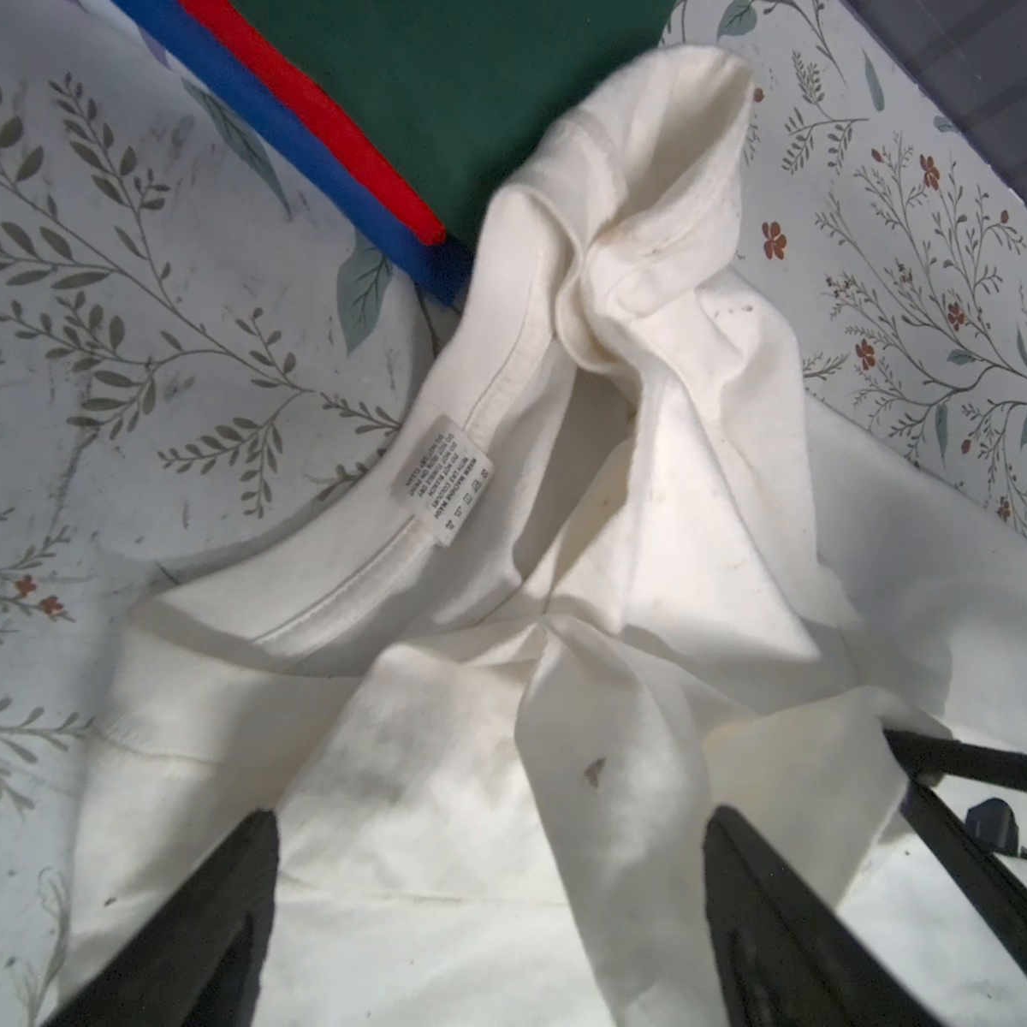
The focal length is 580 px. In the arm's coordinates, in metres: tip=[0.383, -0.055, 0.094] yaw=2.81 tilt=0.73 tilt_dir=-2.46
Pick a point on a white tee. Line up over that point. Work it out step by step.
White tee: pixel (707, 590)
Where the gripper would land: (385, 759)
Gap right in the image: about 0.110 m
Gap up in the image: about 0.040 m
Image right, in the arm's axes = (cos(yaw), sin(yaw)) = (cos(2.81), sin(2.81)) = (-0.946, 0.326)
Image up, in the arm's axes = (-sin(yaw), cos(yaw)) = (-0.326, -0.946)
Move = gap right * image right + gap up * image up = 0.110 * (-0.946, 0.326) + 0.040 * (-0.326, -0.946) = (-0.117, -0.002) m
Goal = tip + move = (0.383, -0.055) + (-0.117, -0.002) = (0.266, -0.057) m
Distance to move = sqrt((-0.117)^2 + (-0.002)^2) = 0.117 m
Already lined up (within 0.02 m)? 0.117 >= 0.02, so no
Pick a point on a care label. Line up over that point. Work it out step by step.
Care label: pixel (450, 472)
Where the gripper would land: (385, 759)
Gap right in the image: about 0.023 m
Gap up in the image: about 0.074 m
Image right, in the arm's axes = (cos(yaw), sin(yaw)) = (cos(2.81), sin(2.81)) = (-0.946, 0.326)
Image up, in the arm's axes = (-sin(yaw), cos(yaw)) = (-0.326, -0.946)
Move = gap right * image right + gap up * image up = 0.023 * (-0.946, 0.326) + 0.074 * (-0.326, -0.946) = (-0.046, -0.063) m
Goal = tip + move = (0.383, -0.055) + (-0.046, -0.063) = (0.337, -0.118) m
Distance to move = sqrt((-0.046)^2 + (-0.063)^2) = 0.078 m
Already lined up (within 0.02 m)? 0.078 >= 0.02, so no
